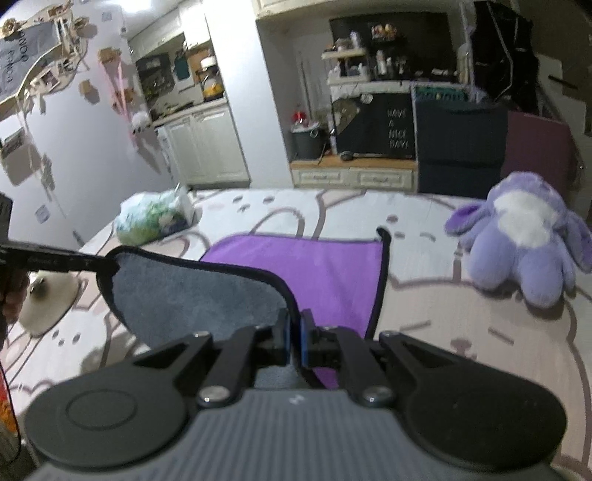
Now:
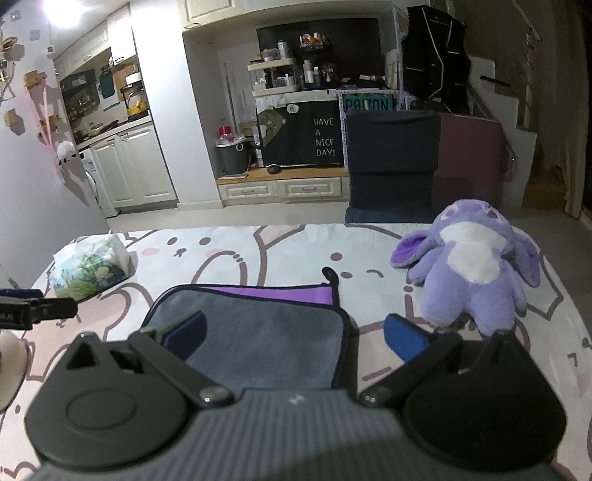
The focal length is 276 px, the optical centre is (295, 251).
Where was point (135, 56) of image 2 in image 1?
[209, 41]
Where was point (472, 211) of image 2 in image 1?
[524, 182]
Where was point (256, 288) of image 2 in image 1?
[311, 240]
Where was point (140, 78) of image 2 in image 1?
[214, 62]
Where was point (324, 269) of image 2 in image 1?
[378, 228]
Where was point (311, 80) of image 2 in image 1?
[384, 71]
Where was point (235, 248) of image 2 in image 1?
[297, 206]
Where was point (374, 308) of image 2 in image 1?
[422, 266]
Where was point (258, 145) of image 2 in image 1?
[332, 133]
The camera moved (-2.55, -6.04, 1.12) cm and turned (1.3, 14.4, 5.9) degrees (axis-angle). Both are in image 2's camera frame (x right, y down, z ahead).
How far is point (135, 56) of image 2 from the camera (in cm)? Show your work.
Match in image 1: (209, 41)
Lens distortion: too large to triangulate
Estimated depth ≈ 152.2 cm
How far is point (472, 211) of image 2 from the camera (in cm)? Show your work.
Match in image 1: (524, 182)
Lens distortion: too large to triangulate
Estimated depth ≈ 33.6 cm
